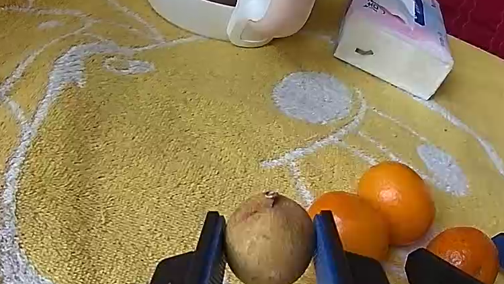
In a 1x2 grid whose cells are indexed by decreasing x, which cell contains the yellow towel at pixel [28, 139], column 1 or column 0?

column 1

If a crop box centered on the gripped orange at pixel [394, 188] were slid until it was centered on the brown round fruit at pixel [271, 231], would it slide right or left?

left

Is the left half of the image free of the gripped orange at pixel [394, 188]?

yes

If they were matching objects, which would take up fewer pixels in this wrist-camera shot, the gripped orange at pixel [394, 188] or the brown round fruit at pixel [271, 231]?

the gripped orange

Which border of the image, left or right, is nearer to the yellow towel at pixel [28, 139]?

left

